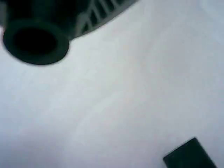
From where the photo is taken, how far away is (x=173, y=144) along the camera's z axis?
0.236 m

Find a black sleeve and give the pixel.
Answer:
(34, 42)
